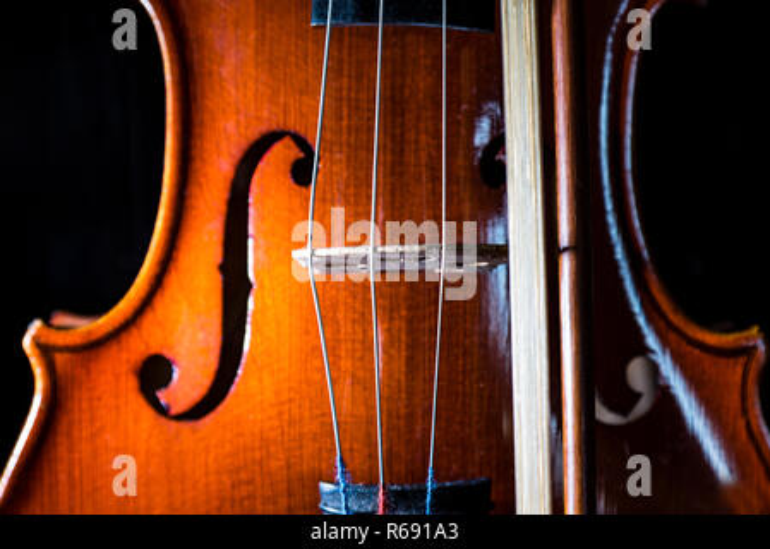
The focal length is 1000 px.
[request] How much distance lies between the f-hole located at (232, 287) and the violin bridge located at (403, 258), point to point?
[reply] Just about 4.0 cm.
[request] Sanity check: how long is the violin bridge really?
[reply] It's about 4.1 cm long.
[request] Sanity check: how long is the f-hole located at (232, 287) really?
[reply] Roughly 6.3 cm.
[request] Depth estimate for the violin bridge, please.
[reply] It's roughly 19.3 cm from the lens.
